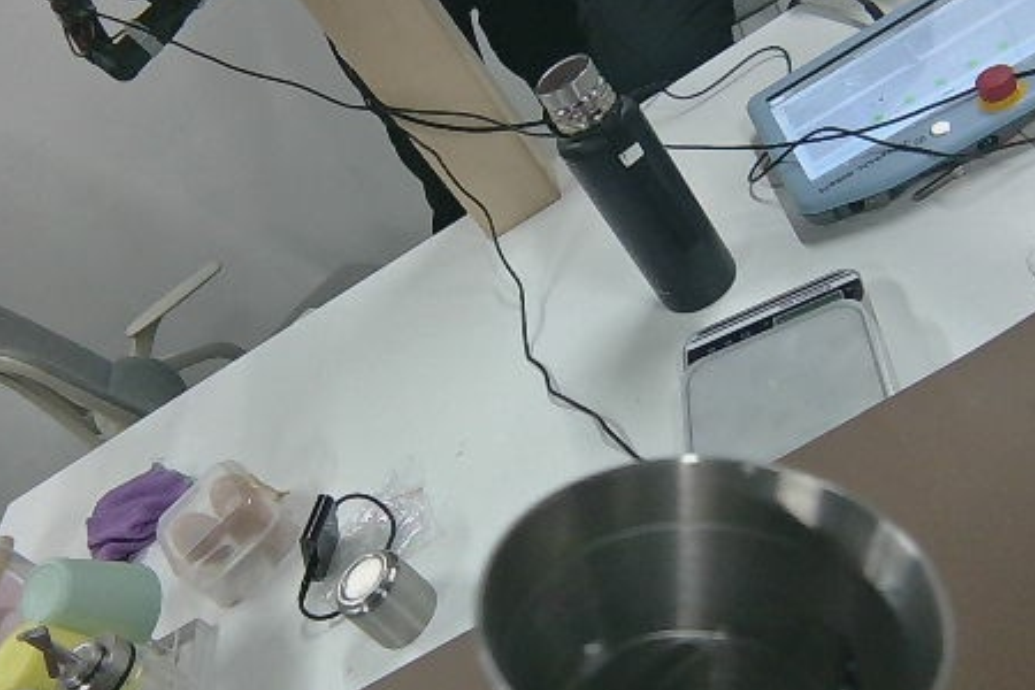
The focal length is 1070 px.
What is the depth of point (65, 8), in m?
1.12
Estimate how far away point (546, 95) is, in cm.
78.6
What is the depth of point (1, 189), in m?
2.33
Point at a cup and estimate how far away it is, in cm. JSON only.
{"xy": [714, 658], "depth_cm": 23.7}
